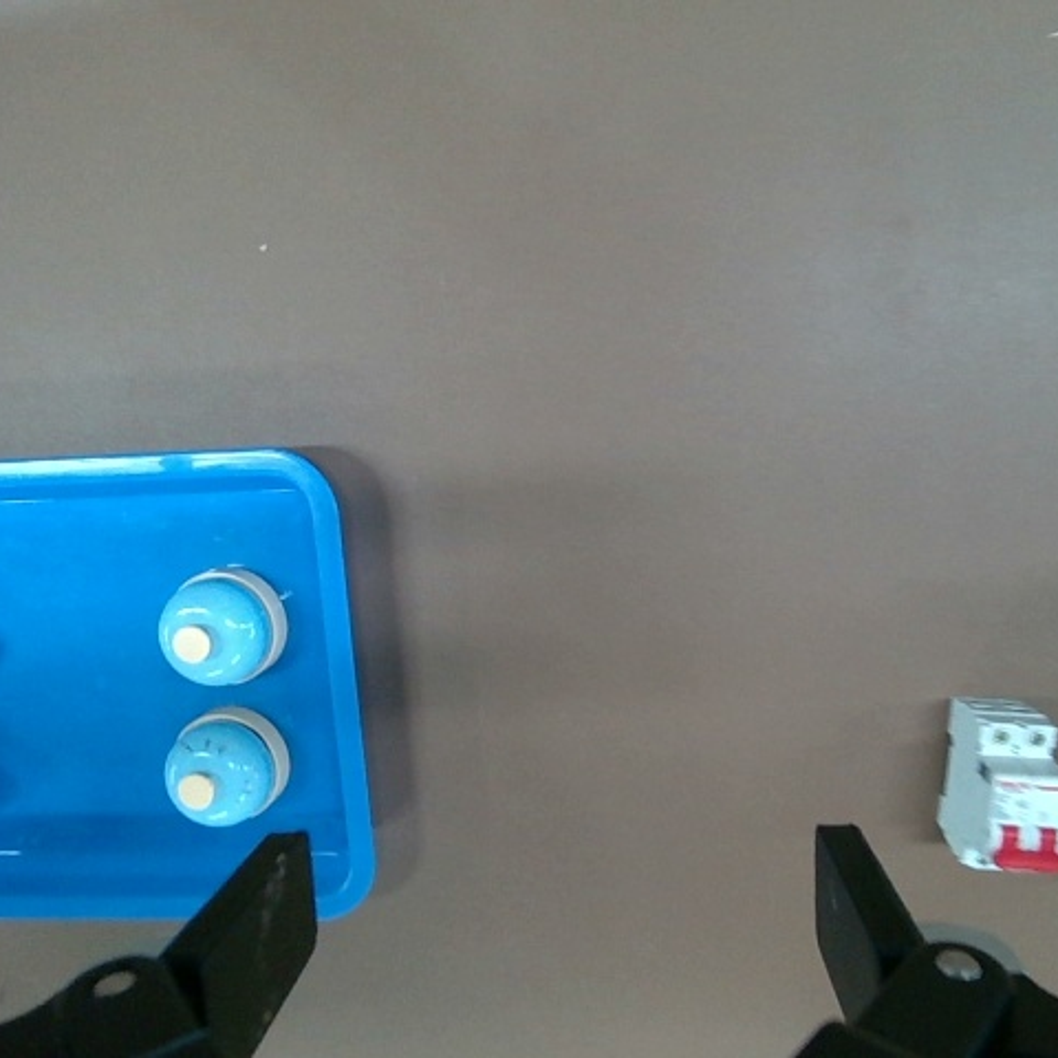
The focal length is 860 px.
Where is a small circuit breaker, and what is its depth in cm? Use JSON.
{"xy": [1008, 799], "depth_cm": 39.0}
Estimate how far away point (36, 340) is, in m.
0.466
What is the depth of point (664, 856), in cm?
47.8
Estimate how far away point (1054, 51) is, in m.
0.398
